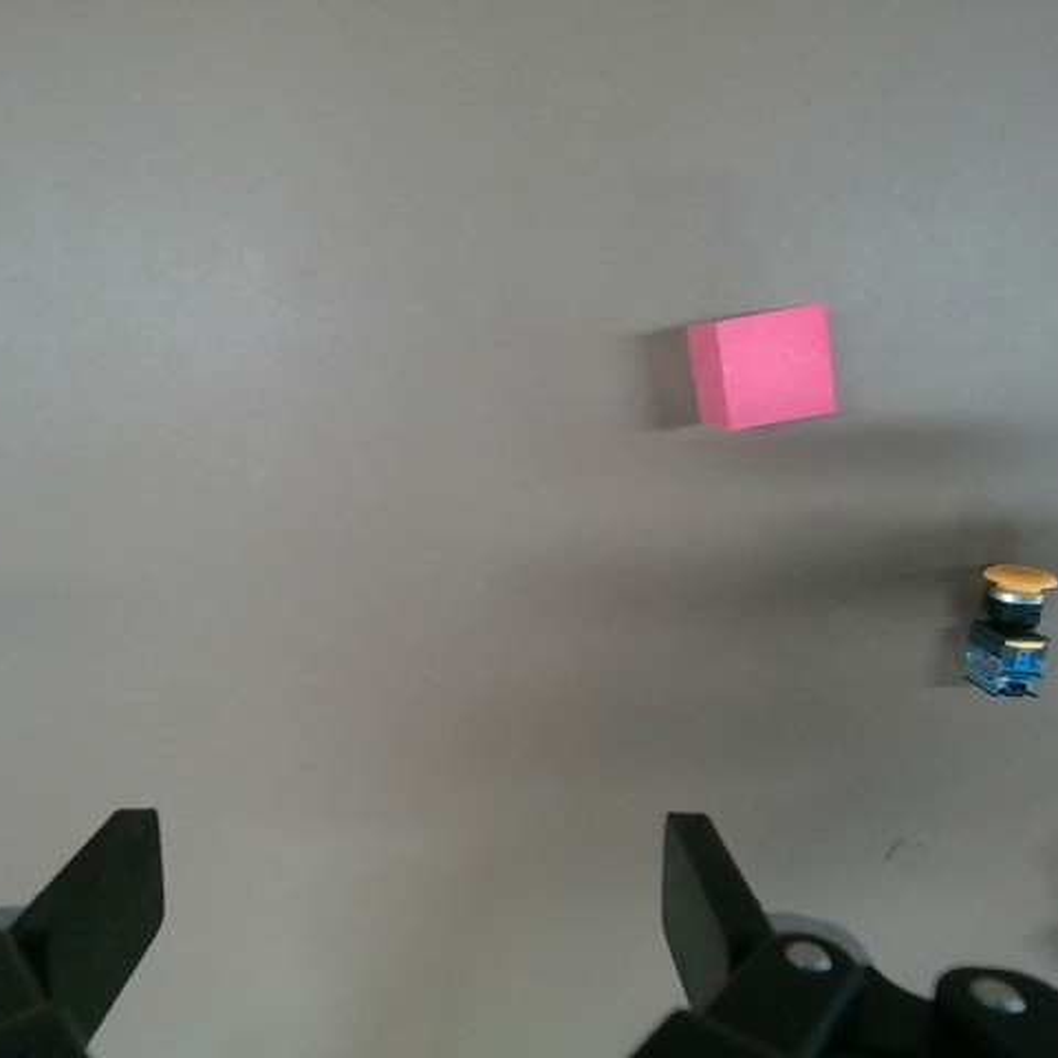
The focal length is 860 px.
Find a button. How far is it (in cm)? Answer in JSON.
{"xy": [1010, 631], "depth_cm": 52.4}
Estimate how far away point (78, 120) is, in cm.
48.3
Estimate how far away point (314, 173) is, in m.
0.490
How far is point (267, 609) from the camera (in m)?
0.547
